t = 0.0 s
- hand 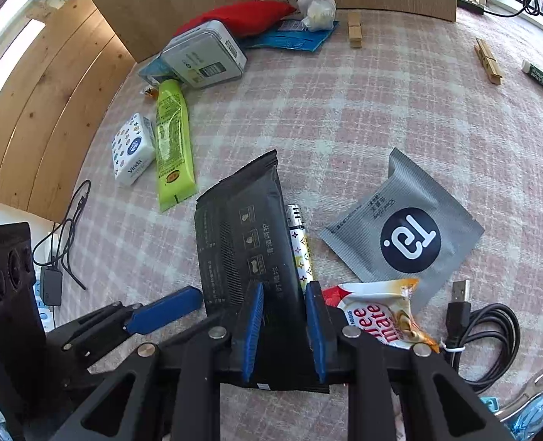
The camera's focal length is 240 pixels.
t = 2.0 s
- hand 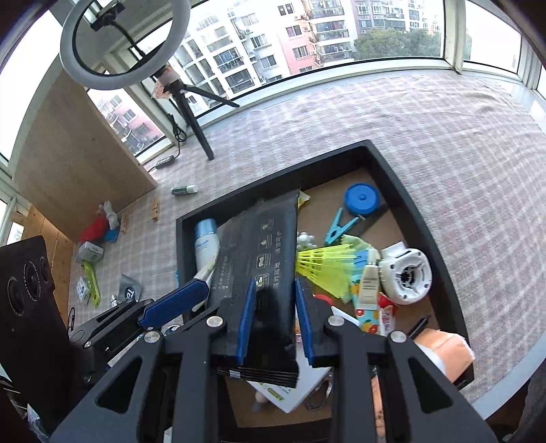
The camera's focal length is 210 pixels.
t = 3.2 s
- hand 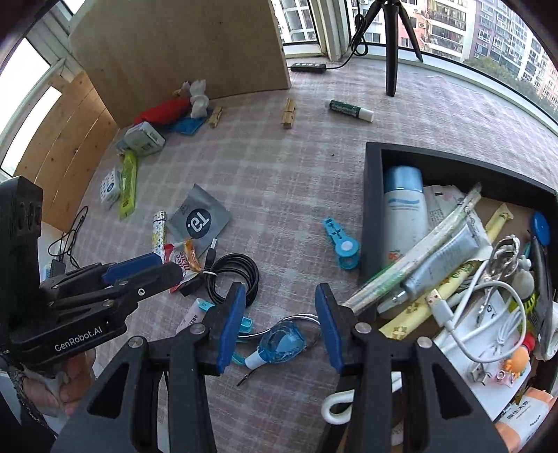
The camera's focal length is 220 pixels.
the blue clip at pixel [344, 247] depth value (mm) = 171
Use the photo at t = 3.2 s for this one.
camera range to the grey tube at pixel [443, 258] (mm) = 134
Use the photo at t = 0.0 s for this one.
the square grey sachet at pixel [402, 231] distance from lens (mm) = 117
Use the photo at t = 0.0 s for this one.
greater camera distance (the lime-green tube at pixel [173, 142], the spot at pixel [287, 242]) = lime-green tube at pixel [173, 142]
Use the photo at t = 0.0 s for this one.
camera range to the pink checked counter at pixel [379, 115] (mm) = 143
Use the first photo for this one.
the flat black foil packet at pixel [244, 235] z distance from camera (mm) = 143
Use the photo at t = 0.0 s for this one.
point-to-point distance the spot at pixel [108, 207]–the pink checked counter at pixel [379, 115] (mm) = 304
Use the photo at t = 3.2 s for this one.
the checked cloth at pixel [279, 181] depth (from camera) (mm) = 243
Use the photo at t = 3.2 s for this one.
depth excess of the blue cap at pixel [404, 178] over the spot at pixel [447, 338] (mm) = 70
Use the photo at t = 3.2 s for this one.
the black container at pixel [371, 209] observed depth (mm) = 156
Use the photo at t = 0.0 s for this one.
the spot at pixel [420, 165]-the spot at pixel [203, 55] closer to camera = spot at pixel [420, 165]
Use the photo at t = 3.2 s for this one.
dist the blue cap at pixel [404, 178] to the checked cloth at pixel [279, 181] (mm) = 137
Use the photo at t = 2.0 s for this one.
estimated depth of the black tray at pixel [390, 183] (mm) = 229
